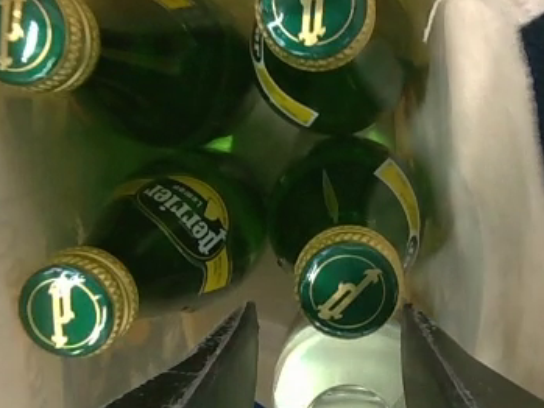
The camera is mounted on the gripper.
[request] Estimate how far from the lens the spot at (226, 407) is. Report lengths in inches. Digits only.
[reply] 4.2
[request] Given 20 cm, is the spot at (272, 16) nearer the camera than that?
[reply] yes
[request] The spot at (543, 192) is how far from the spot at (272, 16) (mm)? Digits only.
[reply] 75
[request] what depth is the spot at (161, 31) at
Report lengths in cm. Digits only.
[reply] 20.3
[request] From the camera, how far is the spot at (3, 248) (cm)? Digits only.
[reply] 16.3
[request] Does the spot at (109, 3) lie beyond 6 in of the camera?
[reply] yes
